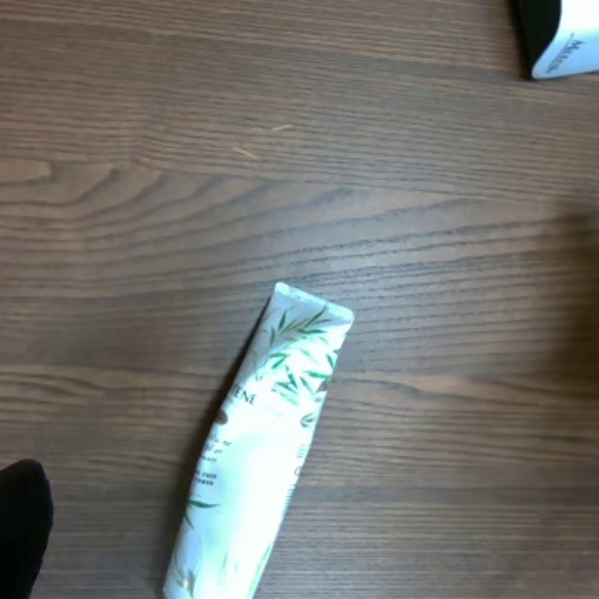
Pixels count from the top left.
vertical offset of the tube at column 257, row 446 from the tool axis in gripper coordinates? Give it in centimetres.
The up/down move of the end effector in its own frame that lines it up with the tube at column 257, row 446 is 12.7 centimetres down.
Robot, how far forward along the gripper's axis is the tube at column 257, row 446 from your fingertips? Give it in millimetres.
Moving straight along its axis, the tool tip reaches the level of the tube at column 257, row 446 after 157 millimetres.
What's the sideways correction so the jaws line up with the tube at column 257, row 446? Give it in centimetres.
The TCP must translate sideways to align with the tube at column 257, row 446, by 3.9 centimetres to the left.
